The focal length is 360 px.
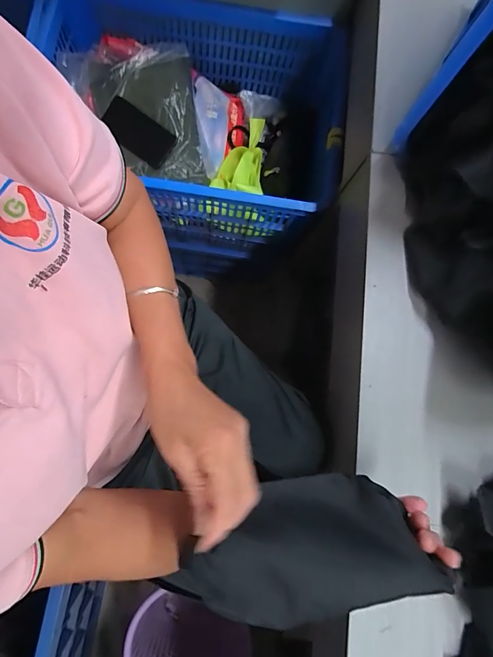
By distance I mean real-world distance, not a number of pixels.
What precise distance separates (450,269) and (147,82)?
686 mm

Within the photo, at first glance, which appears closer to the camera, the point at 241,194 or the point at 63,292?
the point at 63,292

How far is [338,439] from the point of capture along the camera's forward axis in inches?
22.93

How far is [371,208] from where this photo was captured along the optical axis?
512mm

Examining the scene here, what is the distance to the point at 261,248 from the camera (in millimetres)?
880

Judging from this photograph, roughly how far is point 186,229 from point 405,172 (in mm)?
485

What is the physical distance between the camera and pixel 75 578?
33.3 centimetres

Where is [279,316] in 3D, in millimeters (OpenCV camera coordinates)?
(82, -38, 974)

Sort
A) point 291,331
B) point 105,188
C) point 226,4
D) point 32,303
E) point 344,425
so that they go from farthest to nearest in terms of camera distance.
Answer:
point 291,331 > point 226,4 > point 344,425 > point 105,188 > point 32,303

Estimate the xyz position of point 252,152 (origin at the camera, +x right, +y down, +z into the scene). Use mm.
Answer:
(10, -408, 810)

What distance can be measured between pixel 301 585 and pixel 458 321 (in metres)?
0.348

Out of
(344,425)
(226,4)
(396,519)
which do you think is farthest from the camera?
(226,4)

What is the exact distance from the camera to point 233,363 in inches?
20.22

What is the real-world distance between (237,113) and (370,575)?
89.0 cm

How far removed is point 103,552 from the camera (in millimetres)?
336

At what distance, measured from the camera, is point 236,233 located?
2.707 feet

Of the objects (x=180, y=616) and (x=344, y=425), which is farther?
(x=180, y=616)

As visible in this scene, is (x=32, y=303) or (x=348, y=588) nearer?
(x=32, y=303)

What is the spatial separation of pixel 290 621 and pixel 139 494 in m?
0.172

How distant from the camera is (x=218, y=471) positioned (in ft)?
0.877

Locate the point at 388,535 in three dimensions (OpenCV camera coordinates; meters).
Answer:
(0.120, 0.176, 0.338)

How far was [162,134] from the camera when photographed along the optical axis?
0.738 m

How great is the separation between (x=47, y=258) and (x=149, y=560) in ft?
0.936
